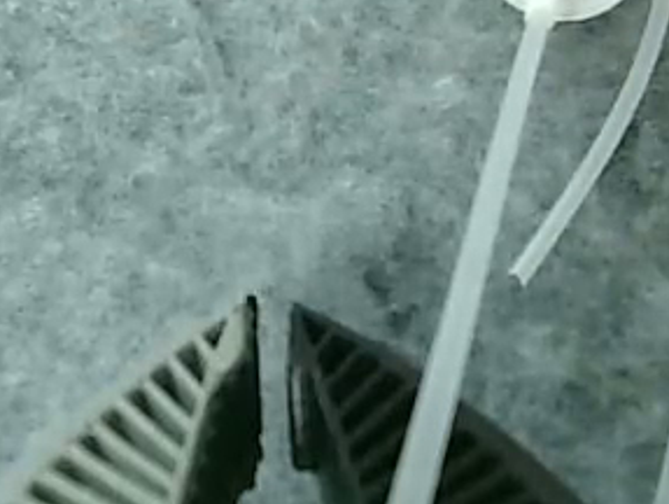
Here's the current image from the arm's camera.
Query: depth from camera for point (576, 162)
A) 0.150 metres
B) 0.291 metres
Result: A) 0.150 metres
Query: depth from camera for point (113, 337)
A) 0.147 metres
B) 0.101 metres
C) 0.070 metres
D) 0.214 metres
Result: A) 0.147 metres
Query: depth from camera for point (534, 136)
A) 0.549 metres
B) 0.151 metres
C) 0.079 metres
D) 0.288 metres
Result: B) 0.151 metres
